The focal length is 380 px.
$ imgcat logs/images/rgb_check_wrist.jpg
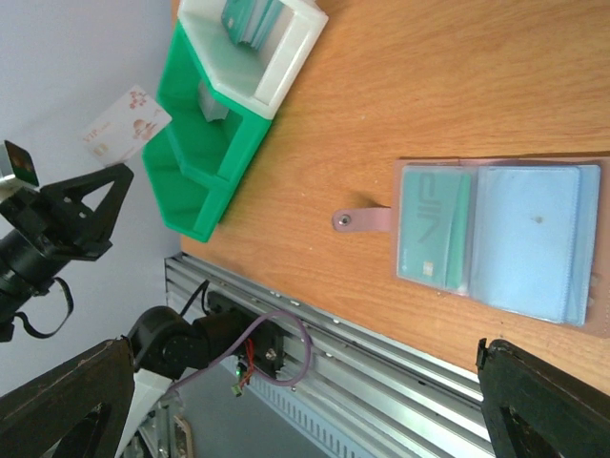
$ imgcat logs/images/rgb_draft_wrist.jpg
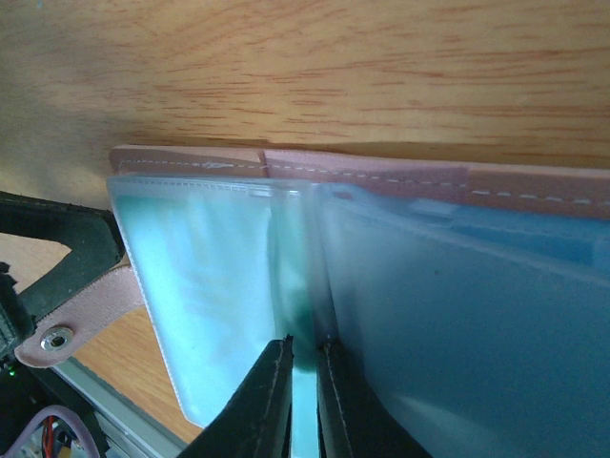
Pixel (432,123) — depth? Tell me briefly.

6.0 cm, roughly.

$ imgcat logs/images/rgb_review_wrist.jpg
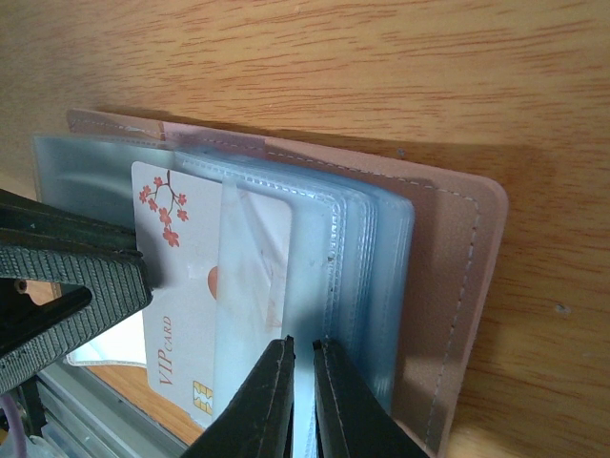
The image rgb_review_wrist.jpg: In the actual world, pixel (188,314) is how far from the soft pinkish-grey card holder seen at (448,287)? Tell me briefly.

Roughly 7.6 cm.

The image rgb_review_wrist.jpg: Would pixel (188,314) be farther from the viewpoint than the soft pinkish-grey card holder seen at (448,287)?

yes

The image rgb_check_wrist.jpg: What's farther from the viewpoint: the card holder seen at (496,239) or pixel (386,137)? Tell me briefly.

pixel (386,137)

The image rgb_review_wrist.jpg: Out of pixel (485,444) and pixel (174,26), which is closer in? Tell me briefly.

I'd say pixel (485,444).

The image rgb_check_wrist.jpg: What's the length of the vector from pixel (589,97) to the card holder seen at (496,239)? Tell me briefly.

I'd say 9.7 cm.

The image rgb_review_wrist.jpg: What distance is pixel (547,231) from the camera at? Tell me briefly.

6.8 cm.

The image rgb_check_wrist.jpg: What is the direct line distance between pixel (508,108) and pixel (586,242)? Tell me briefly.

Straight line: 9.8 cm.

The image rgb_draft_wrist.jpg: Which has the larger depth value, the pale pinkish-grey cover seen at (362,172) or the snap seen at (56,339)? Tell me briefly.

The snap is the farther one.

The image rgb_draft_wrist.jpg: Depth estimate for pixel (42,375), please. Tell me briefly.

30.8 cm, roughly.

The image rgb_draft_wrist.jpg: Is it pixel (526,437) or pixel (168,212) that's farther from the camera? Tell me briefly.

Pixel (168,212) sits farther back.

